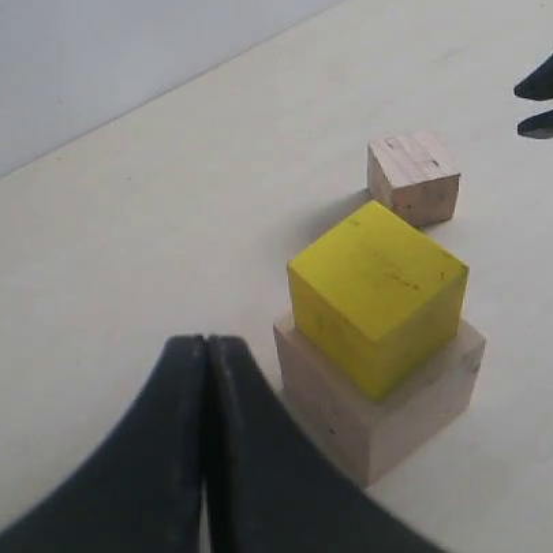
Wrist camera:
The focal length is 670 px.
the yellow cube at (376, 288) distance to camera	0.309 meters.
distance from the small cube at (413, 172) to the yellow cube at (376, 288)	0.185 meters.
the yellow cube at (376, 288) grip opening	0.081 meters.
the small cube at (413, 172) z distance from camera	0.470 meters.
